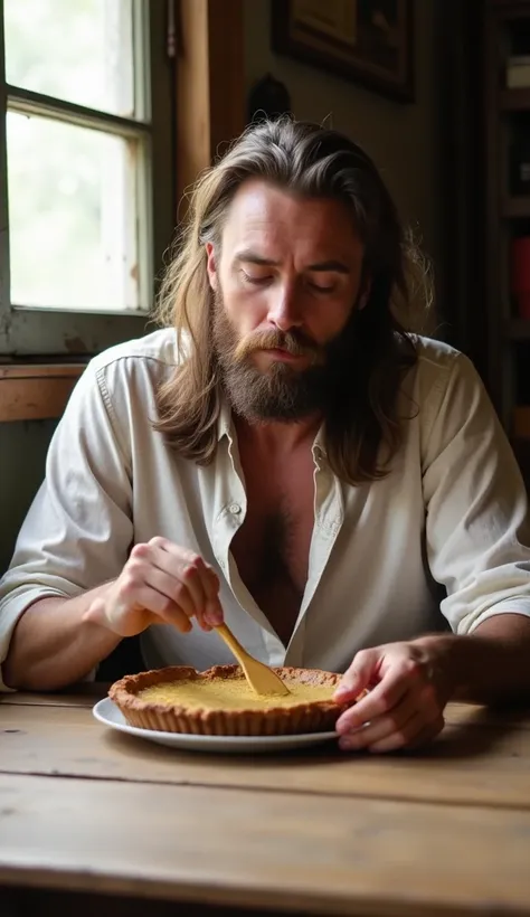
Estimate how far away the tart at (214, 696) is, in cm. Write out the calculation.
Endpoints: (114, 703), (351, 703)
Real size: about 23.3 cm
Size in pixels = 351 - 114 = 237 px
Focal length: about 1280 px
Depth = focal length * real size / size in pixels = 1280 * 23.3 / 237 = 125.8 cm
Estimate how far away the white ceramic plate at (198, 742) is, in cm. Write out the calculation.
Endpoints: (92, 708), (327, 742)
Real size: about 22.4 cm
Size in pixels = sqrt((327 - 92)^2 + (742 - 708)^2) = 237 px
Depth = focal length * real size / size in pixels = 1280 * 22.4 / 237 = 121.0 cm
